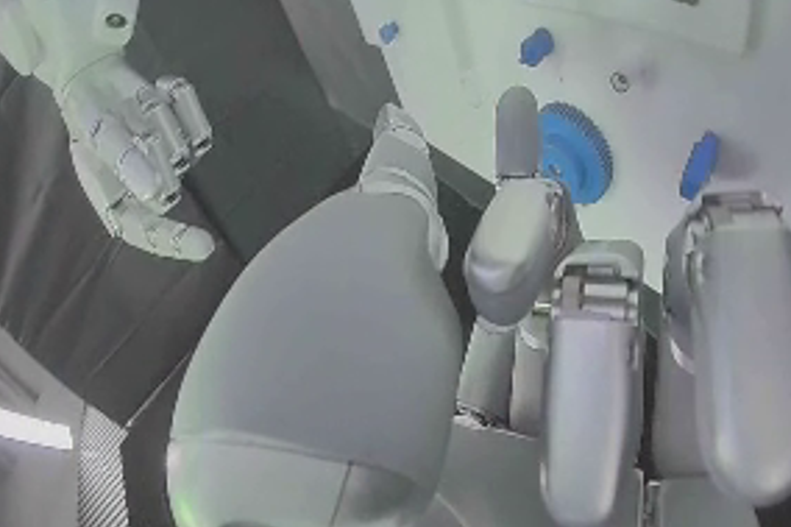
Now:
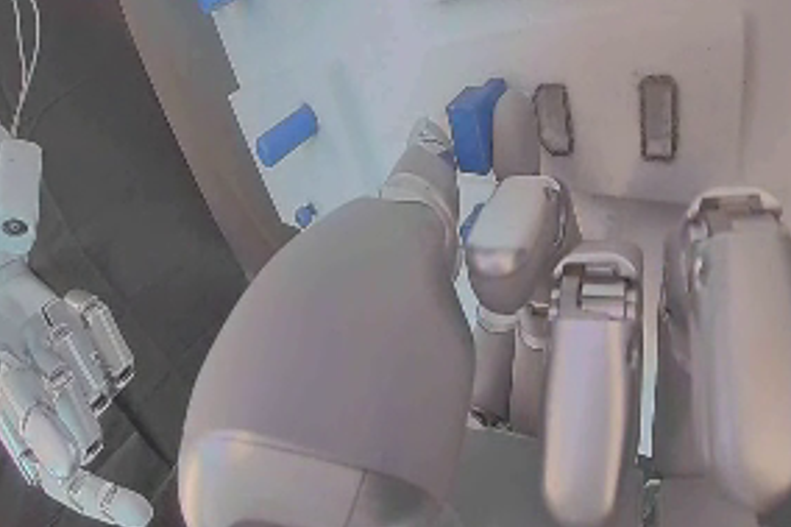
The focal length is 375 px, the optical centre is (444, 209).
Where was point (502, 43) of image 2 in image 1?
out of view
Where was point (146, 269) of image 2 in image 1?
[230, 93]
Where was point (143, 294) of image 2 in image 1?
[226, 116]
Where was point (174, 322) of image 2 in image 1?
[254, 143]
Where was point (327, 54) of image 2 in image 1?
out of view
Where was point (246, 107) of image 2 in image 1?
out of view
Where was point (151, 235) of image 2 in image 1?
[236, 62]
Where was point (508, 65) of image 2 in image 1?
out of view
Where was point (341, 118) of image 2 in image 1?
out of view
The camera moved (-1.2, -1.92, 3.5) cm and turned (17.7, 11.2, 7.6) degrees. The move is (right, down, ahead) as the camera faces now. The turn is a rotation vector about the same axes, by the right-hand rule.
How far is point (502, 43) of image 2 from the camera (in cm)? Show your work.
Match in image 1: out of view, so can't triangulate
Depth by eye ≈ 13.2 cm
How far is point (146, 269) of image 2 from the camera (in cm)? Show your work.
Match in image 1: (230, 93)
Lens distortion: too large to triangulate
Depth by eye ≈ 88.1 cm
